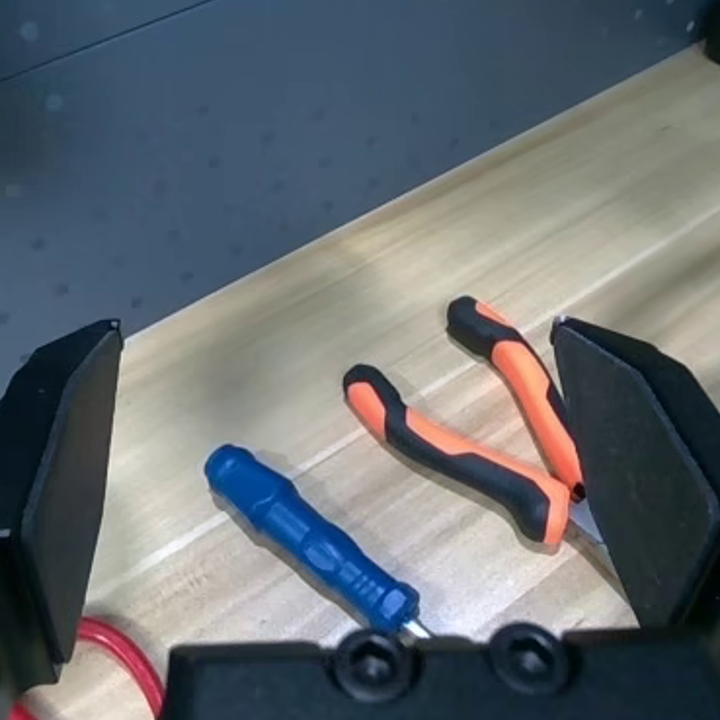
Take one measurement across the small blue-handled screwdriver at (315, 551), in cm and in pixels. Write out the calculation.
True size ~ 1.6 cm
Endpoints: (303, 565), (336, 527)
Size in pixels = sqrt((336 - 303)**2 + (565 - 527)**2) = 50 px
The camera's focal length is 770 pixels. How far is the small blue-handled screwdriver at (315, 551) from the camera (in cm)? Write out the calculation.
Depth = focal length * true size / size in pixels = 770 * 1.6 / 50 = 24.6 cm
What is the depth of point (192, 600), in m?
0.258
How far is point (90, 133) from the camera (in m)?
0.262
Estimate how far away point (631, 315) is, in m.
0.327
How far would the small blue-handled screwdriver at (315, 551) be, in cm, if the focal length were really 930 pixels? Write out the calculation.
Depth = focal length * true size / size in pixels = 930 * 1.6 / 50 = 29.8 cm
